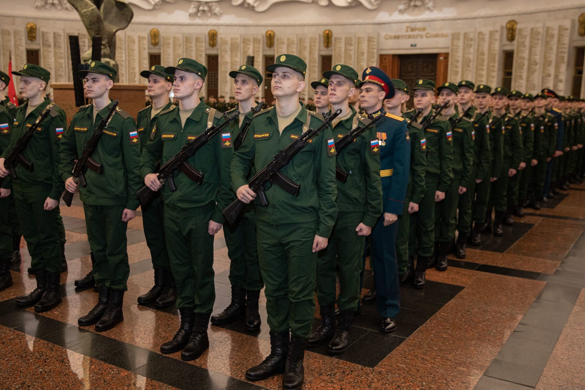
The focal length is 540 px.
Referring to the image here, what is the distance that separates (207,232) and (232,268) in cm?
74

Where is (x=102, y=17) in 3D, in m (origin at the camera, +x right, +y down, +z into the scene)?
(-3.45, -3.21, 9.78)

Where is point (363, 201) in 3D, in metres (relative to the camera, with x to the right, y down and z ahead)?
(0.48, 0.04, 3.66)

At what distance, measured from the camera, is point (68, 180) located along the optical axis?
3.98 meters

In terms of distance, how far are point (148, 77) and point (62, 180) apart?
1147mm

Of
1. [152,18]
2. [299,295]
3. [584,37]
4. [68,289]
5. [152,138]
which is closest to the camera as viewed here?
[299,295]

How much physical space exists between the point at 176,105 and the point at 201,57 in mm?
19592

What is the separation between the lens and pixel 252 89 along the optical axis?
14.2 feet

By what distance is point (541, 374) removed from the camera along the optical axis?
3.48 m

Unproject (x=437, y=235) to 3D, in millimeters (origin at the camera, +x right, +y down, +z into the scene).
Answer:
(1547, 436, 5849)

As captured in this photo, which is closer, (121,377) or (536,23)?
(121,377)

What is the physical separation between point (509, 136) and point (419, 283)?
3.65 metres

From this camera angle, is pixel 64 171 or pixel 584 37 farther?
pixel 584 37

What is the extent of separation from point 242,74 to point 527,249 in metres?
4.48

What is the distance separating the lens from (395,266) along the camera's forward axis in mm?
4149

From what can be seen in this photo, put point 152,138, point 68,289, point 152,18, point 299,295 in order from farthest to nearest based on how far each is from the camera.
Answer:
point 152,18 > point 68,289 > point 152,138 > point 299,295

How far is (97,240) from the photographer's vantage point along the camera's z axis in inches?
160

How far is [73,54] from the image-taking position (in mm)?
7002

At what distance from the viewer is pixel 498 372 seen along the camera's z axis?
3.49 meters

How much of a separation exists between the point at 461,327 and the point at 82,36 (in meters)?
21.0

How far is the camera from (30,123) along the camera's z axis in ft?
14.4

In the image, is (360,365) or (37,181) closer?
(360,365)

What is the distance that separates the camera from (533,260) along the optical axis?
6.29 meters
